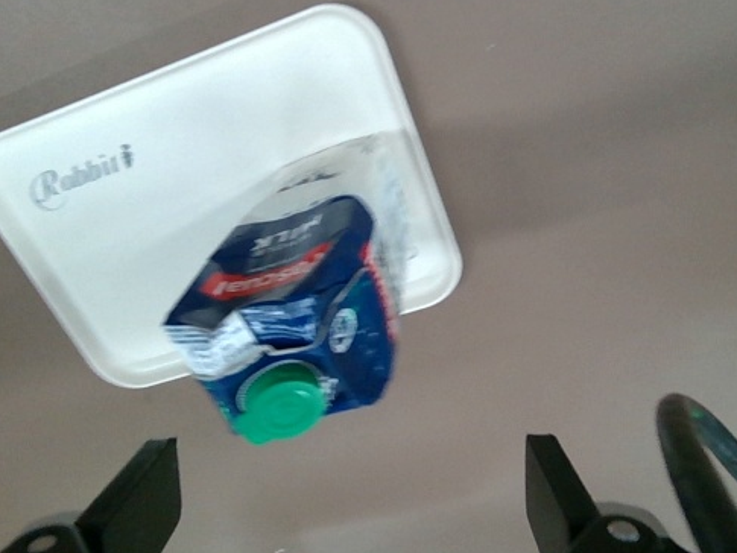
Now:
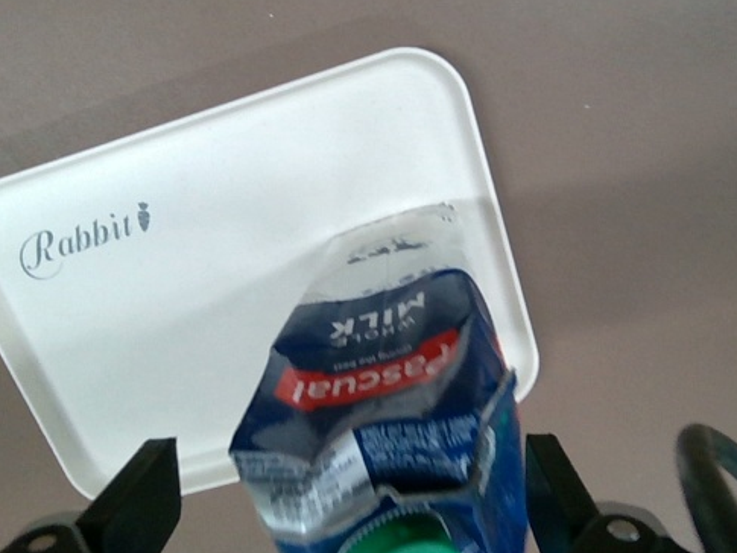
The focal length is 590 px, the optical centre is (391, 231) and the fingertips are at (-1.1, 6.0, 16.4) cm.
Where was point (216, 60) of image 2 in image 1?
[172, 21]
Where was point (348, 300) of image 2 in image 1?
[271, 221]
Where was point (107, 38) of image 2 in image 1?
[79, 7]
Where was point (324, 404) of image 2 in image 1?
[236, 295]
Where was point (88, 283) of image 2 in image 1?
[89, 211]
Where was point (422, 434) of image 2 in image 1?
[282, 311]
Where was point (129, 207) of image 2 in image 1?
[115, 148]
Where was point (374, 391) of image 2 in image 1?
[270, 285]
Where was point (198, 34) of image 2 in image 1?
out of view
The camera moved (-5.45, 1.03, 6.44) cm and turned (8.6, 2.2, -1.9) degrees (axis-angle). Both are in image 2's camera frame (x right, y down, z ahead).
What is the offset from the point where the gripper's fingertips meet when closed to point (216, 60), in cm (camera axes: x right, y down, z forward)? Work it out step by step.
Match in image 1: (172, 21)
Lens distortion: small
Corrected for the turn = (172, 21) rotated by (-8.6, -2.2, 1.9) degrees = (161, 107)
Disparity in x = 161 − 216 = -55 px
Pixels from centre = 161 − 391 = -230 px
Depth = (focal length × move right − pixels from centre × move ahead) / disparity = (590 × (-5.45) − (-230) × 6.44) / (-55) = (-3215.5 − (-1481.2)) / (-55) = -1734.3 / (-55) = 31.5 cm
Right of the camera = (x − centre x) × depth / focal length = (216 − 391) × 31.5 / 590 = -9.3 cm
Down from the camera = (y − centre y) × depth / focal length = (60 − 231) × 31.5 / 590 = -9.1 cm
From the fingertips = (right, down, depth) − fingertips = (-9.3, -9.1, 31.5) − (-1.1, 6.0, 16.4) = (-8.2, -15.1, 15.1) cm
Between the fingers? no
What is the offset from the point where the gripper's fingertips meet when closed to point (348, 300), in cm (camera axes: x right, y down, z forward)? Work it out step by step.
Match in image 1: (271, 221)
Lens distortion: small
Corrected for the turn = (271, 221) rotated by (-8.6, -2.2, 1.9) degrees = (245, 306)
Disparity in x = 245 − 348 = -103 px
Pixels from centre = 245 − 391 = -146 px
Depth = (focal length × move right − pixels from centre × move ahead) / disparity = (590 × (-5.45) − (-146) × 6.44) / (-103) = (-3215.5 − (-940.24)) / (-103) = -2275.26 / (-103) = 22.1 cm
Right of the camera = (x − centre x) × depth / focal length = (348 − 391) × 22.1 / 590 = -1.6 cm
Down from the camera = (y − centre y) × depth / focal length = (300 − 231) × 22.1 / 590 = 2.6 cm
From the fingertips = (right, down, depth) − fingertips = (-1.6, 2.6, 22.1) − (-1.1, 6.0, 16.4) = (-0.5, -3.4, 5.7) cm
Between the fingers? no
